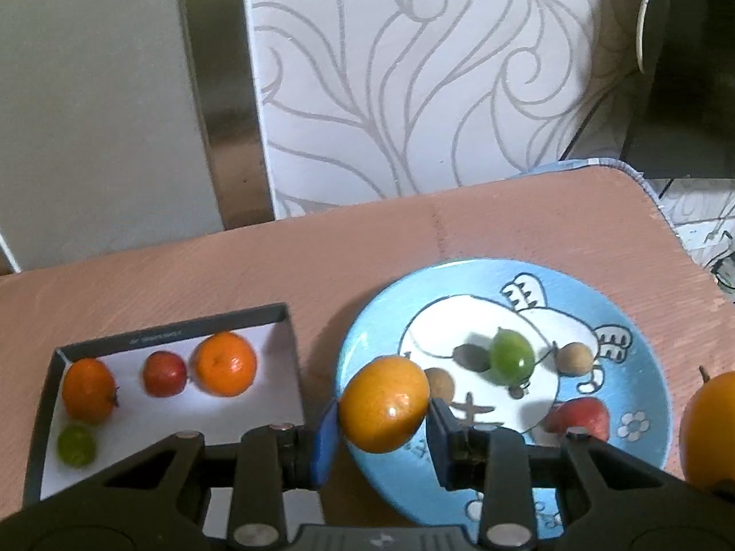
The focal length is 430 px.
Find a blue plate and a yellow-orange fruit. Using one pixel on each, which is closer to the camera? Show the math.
Blue plate: pixel (648, 373), depth ≈ 23.8 cm
Yellow-orange fruit: pixel (383, 404), depth ≈ 13.5 cm
Compare the depths: 13.5 < 23.8
Closer to the camera: yellow-orange fruit
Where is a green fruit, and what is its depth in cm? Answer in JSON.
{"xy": [76, 446], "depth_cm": 20.5}
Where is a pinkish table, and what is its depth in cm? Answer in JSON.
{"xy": [500, 218], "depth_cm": 39.8}
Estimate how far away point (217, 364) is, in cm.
23.9
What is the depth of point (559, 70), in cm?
46.2
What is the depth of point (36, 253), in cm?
37.3
